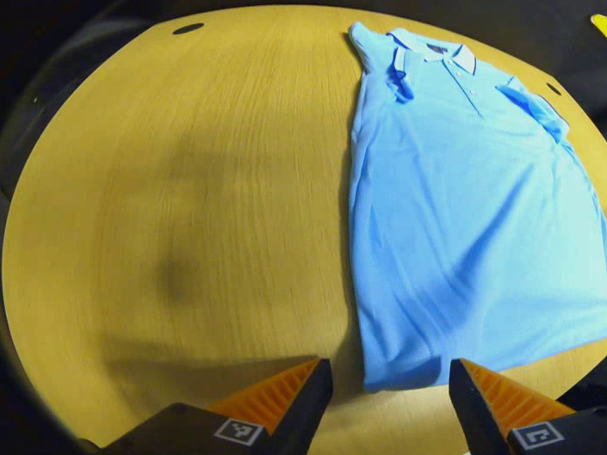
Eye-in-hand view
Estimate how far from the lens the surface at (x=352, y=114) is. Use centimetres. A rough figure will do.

About 22 cm

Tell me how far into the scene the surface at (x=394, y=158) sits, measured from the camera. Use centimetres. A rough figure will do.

About 20 cm

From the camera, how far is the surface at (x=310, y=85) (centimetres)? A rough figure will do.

About 24 cm

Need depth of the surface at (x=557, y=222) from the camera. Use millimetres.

About 190 mm

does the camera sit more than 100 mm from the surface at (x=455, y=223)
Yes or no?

Yes

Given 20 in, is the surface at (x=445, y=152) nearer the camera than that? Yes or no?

Yes

